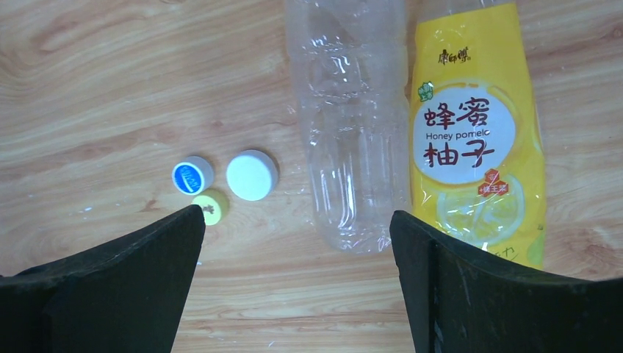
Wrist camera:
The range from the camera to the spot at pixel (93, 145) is 285 mm.
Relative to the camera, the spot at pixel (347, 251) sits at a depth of 264 mm.
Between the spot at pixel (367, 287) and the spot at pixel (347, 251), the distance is 39 mm.
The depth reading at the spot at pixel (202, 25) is 227 mm.
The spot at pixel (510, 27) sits 157 mm from the camera.
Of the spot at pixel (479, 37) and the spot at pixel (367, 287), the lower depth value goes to the spot at pixel (479, 37).
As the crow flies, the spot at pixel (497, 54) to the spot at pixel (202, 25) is 192 mm.
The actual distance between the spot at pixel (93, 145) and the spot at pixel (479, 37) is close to 312 mm.
